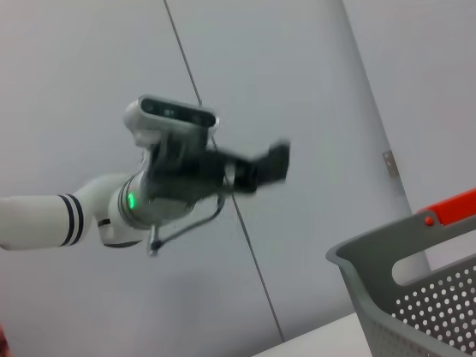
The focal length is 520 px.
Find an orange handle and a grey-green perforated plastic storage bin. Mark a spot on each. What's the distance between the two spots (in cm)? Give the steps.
Orange handle: at (452, 210), depth ≈ 53.0 cm
Grey-green perforated plastic storage bin: at (431, 320), depth ≈ 52.0 cm
Offset across the image ≈ 11.2 cm
Depth offset = 53.0 − 52.0 = 1.0 cm
Total distance = √(offset across the image² + depth offset²) = √(11.2² + 1.0²) = 11.2 cm
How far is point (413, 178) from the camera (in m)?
0.81
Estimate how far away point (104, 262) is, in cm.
80.1
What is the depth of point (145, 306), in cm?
81.1
